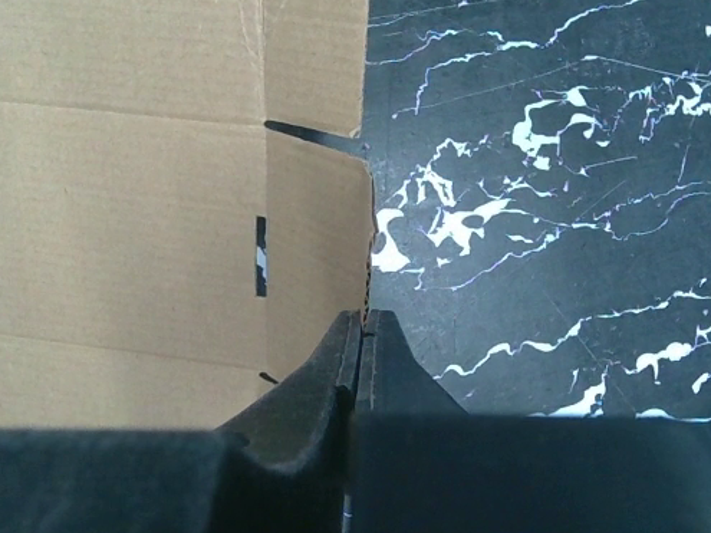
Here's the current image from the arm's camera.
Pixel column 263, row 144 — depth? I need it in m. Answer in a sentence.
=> Pixel column 263, row 144 has a depth from the camera of 0.202 m.
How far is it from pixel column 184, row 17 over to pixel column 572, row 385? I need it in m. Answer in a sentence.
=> The segment joining pixel column 184, row 17 and pixel column 572, row 385 has a length of 0.221 m.
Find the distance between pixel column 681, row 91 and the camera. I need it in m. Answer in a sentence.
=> Looking through the camera, pixel column 681, row 91 is about 0.279 m away.
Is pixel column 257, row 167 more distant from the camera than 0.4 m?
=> Nope.
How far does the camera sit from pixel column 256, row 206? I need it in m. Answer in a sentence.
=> The distance from the camera to pixel column 256, row 206 is 0.209 m.
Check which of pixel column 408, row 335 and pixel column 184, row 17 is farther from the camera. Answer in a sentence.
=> Comparing how far pixel column 408, row 335 and pixel column 184, row 17 are from the camera, the farther is pixel column 408, row 335.
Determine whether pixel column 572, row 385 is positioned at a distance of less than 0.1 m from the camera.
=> Nope.
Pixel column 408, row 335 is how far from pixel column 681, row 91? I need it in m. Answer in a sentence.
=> In the real scene, pixel column 681, row 91 and pixel column 408, row 335 are separated by 0.171 m, point to point.
